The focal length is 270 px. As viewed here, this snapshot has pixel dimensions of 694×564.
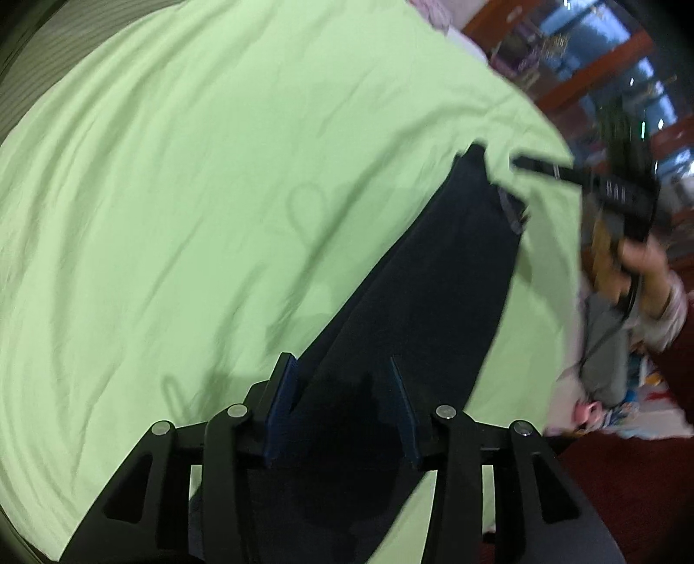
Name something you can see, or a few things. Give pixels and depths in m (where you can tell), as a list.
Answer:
- green bed sheet [195, 174]: 0.154 m
- dark red carpet [629, 499]

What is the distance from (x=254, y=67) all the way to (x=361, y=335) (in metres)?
0.258

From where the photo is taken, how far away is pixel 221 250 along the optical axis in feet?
0.517

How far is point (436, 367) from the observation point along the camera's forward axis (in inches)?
7.41

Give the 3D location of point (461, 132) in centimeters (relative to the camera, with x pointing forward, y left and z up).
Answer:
(26.0, -14.1, 18.9)

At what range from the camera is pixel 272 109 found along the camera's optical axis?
181 millimetres

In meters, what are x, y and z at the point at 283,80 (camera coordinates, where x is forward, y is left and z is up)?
(0.188, 0.055, 0.193)

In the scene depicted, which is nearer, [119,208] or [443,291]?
[119,208]

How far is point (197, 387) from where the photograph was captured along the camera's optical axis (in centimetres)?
14.1

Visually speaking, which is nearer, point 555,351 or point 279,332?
point 279,332

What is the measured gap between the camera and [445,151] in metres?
0.241

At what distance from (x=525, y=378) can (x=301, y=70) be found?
398 mm

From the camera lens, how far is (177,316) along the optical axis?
0.142 meters

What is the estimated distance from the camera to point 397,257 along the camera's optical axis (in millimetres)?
195

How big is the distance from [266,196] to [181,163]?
0.231 feet

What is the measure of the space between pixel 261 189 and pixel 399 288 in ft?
0.394

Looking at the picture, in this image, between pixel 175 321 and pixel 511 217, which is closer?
pixel 175 321

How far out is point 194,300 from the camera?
0.148m
